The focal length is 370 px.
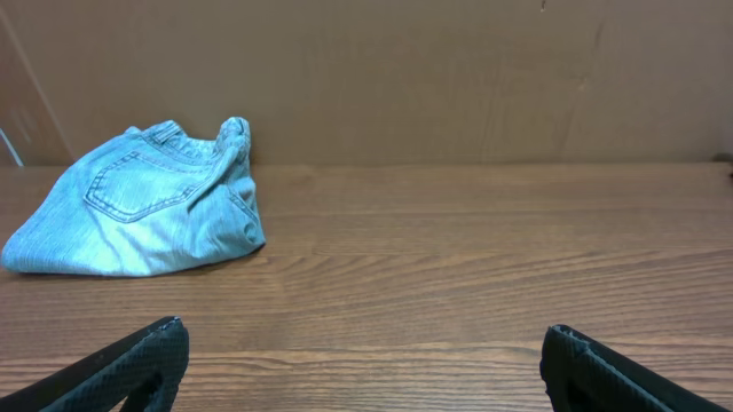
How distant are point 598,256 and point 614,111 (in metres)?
0.325

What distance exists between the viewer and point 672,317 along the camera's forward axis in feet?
1.096

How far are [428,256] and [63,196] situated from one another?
1.307 feet

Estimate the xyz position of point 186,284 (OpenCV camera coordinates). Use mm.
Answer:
(-177, 75, 361)

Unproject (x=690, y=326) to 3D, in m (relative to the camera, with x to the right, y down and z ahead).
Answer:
(0.284, 0.105, 0.325)

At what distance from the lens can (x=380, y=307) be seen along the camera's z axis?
33.9cm

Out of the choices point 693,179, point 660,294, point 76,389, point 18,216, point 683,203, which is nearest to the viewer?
point 76,389

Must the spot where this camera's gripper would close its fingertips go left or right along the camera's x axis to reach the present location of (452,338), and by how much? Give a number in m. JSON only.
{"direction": "right", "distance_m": 0.072}

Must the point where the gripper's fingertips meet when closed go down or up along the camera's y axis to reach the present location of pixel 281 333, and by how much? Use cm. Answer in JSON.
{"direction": "down", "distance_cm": 7.2}

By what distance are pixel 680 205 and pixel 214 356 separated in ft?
2.021

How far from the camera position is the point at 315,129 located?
585mm

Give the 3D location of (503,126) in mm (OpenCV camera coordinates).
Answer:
(220, -132, 603)

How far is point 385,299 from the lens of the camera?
1.142ft

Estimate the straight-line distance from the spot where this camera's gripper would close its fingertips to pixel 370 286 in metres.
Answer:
0.272

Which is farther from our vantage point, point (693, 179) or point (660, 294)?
point (693, 179)

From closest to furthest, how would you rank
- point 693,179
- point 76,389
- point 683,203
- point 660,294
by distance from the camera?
1. point 76,389
2. point 660,294
3. point 683,203
4. point 693,179

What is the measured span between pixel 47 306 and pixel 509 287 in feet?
1.410

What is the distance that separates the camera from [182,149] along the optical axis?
1.748 feet

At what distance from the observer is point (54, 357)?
0.286m

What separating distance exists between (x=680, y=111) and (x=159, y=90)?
2.724 feet

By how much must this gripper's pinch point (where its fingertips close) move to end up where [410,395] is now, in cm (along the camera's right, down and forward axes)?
(3.1, 10.1, 16.9)

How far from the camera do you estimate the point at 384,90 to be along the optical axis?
0.557 meters

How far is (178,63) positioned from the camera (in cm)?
51.8

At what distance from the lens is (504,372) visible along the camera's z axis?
281mm

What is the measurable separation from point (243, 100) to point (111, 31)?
185 millimetres

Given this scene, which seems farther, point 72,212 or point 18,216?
point 18,216

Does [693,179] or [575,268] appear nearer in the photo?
[575,268]
